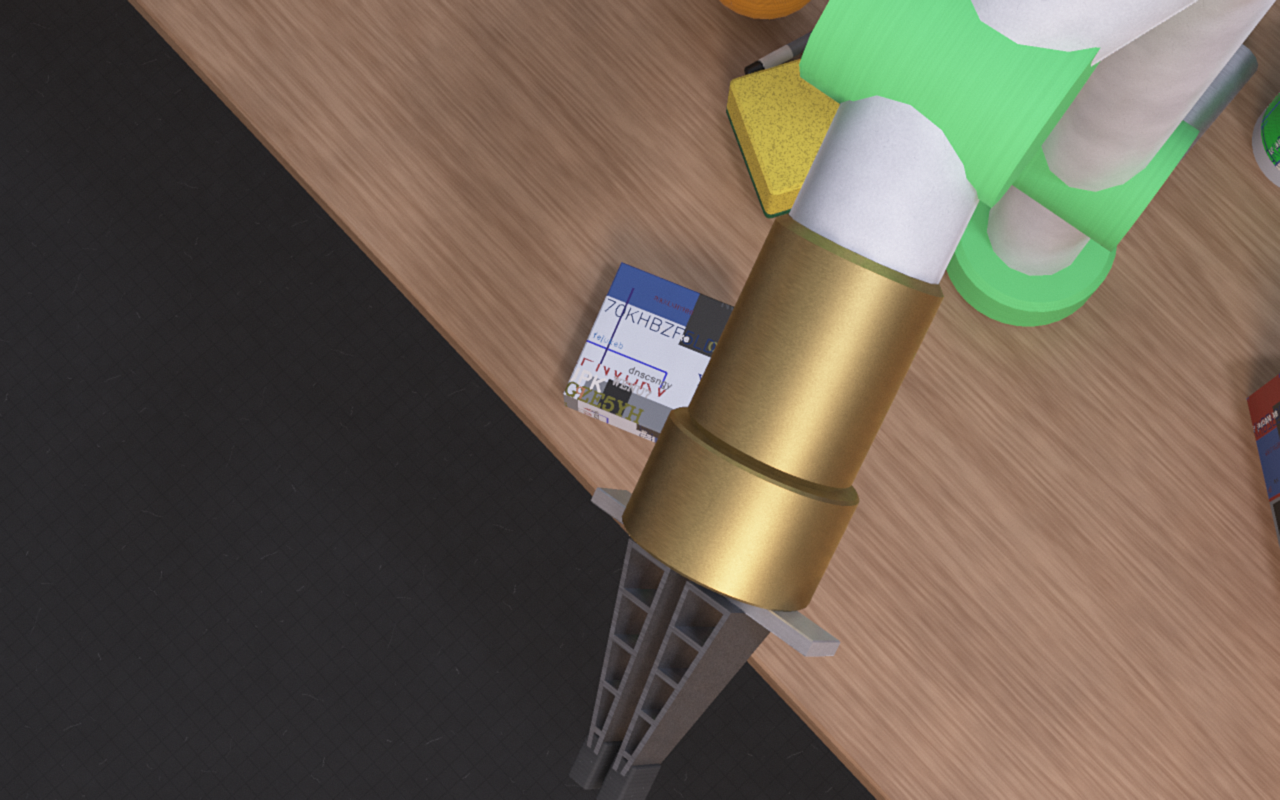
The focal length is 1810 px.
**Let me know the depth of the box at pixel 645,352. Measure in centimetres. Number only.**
97.2

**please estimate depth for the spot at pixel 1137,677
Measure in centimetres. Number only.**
95.9

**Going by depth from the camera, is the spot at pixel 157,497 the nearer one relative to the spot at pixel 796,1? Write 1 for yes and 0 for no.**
0

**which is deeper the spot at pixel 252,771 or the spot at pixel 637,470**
spot at pixel 252,771

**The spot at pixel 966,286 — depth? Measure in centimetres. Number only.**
99.2

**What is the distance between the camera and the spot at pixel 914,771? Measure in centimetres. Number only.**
94.4

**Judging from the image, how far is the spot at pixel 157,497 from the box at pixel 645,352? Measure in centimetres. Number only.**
110.2

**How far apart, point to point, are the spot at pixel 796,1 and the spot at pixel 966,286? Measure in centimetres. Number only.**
18.6

